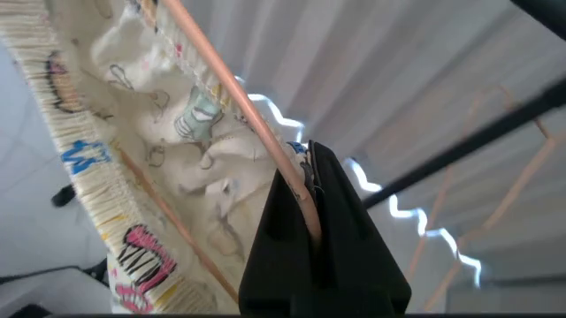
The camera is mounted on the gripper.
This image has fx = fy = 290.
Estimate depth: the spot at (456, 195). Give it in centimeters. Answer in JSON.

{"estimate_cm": 127.9}

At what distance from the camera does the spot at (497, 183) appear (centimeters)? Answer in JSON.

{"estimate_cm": 112.7}

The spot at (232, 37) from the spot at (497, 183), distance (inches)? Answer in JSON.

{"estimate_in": 50.1}

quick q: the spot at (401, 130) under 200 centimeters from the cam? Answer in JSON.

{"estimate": true}

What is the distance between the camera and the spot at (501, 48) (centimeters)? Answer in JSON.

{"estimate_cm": 80.7}

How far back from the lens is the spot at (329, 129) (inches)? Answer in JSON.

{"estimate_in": 54.0}

